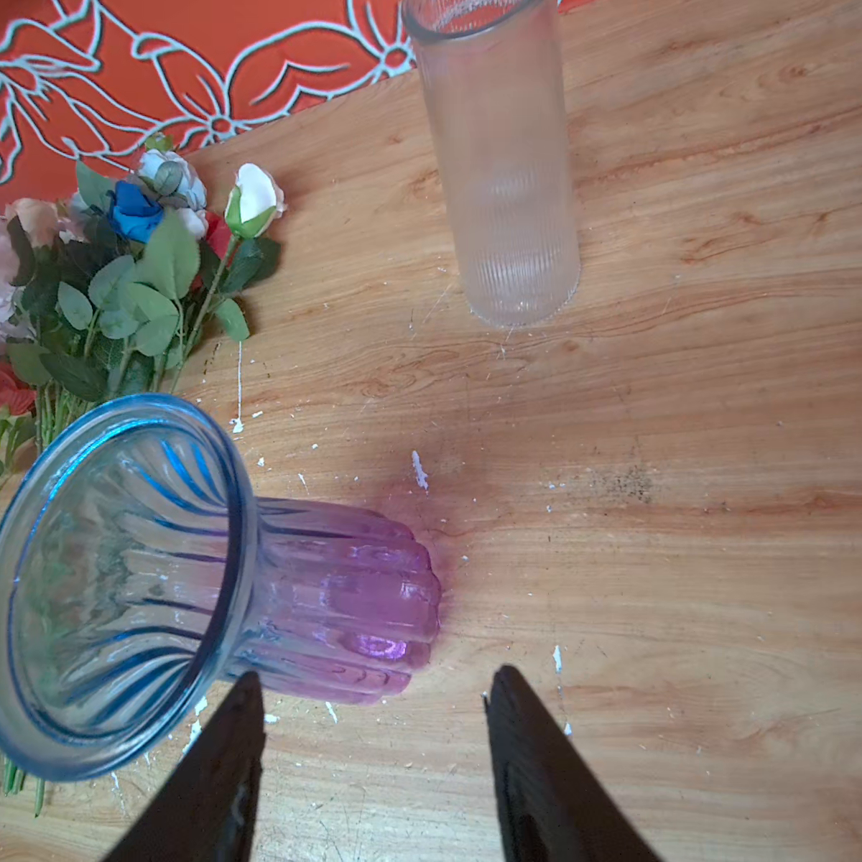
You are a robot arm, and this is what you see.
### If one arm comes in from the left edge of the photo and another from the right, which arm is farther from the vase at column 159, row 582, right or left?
right

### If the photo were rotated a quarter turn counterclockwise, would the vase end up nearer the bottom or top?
bottom

